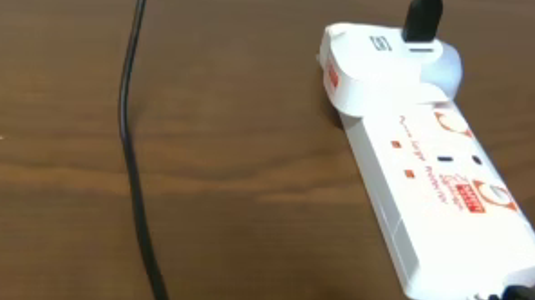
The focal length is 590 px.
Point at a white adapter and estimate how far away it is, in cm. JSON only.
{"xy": [465, 246], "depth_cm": 25.3}
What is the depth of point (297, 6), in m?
0.474
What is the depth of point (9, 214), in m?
0.293
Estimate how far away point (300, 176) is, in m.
0.320
